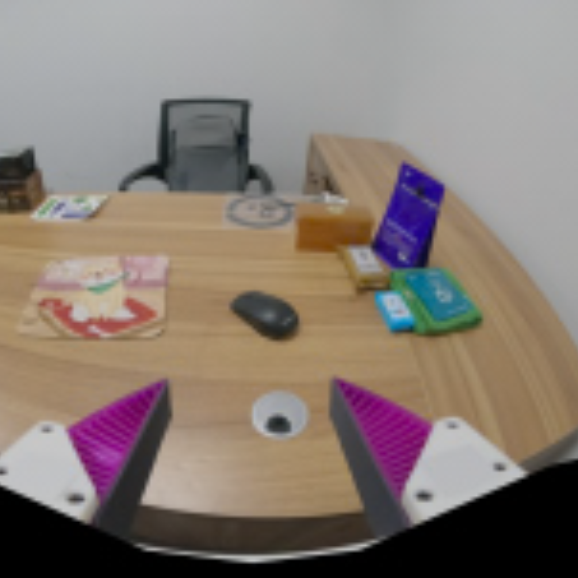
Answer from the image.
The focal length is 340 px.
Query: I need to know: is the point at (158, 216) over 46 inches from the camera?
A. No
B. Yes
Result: A
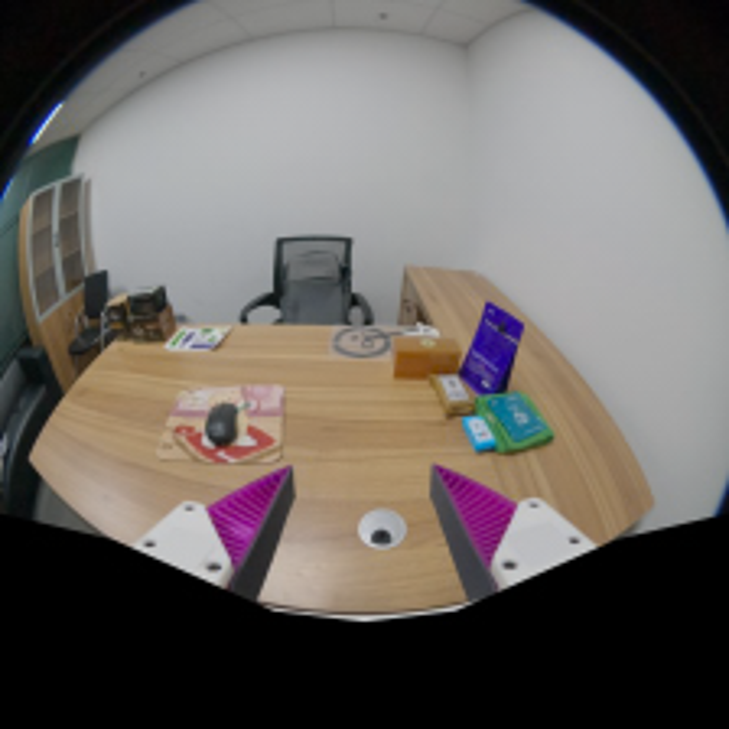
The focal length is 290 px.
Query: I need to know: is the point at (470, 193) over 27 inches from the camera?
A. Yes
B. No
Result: A
